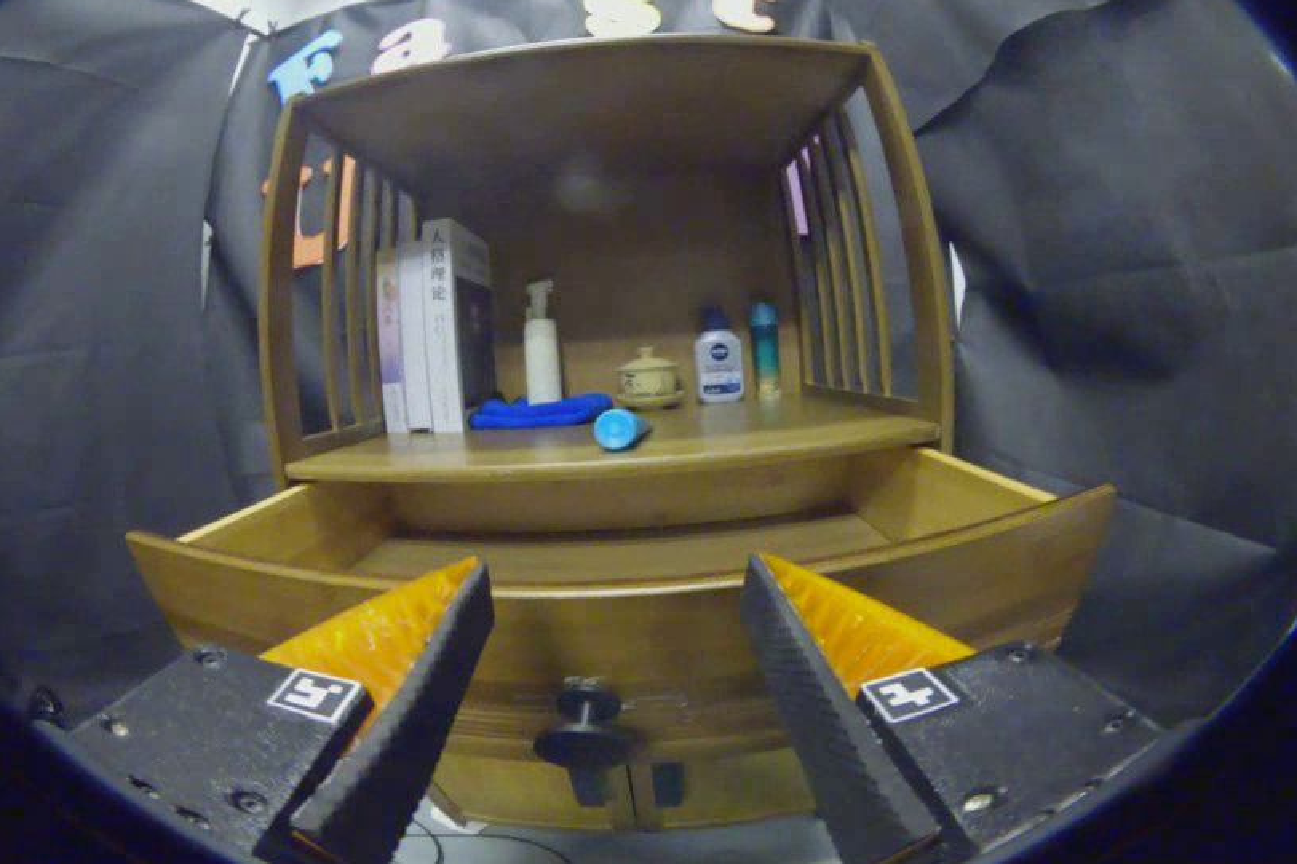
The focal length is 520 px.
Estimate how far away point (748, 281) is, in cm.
69.7
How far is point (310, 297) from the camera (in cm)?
97.3
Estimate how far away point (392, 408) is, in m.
0.55
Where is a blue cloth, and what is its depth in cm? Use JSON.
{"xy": [566, 414], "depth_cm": 55.7}
